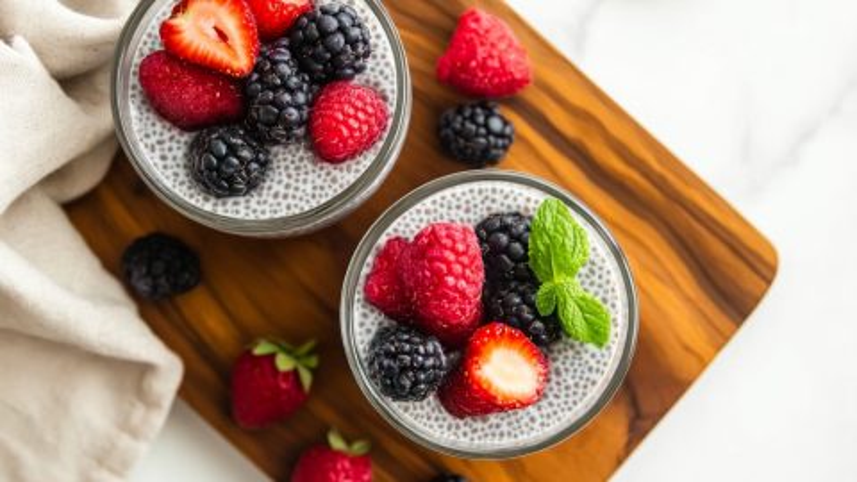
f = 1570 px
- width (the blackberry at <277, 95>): 18 millimeters
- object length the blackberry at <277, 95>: 28 millimeters
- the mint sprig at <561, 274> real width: 15 millimeters
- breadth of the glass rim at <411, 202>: 84 millimeters
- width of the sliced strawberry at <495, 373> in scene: 24 millimeters
